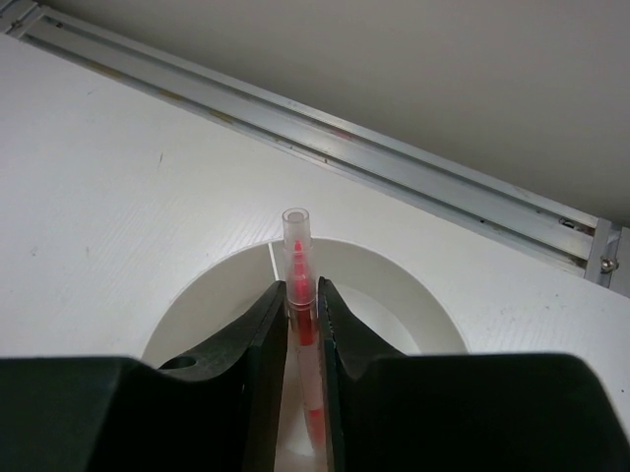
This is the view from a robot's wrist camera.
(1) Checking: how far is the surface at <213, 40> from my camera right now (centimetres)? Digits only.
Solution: 36.0
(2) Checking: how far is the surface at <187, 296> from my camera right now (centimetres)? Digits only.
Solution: 18.0
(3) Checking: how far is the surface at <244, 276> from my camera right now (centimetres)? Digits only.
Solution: 19.0
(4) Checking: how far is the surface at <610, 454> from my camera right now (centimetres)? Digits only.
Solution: 2.9
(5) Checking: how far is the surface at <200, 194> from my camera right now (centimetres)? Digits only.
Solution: 30.6
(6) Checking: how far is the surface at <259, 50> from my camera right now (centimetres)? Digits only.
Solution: 34.4
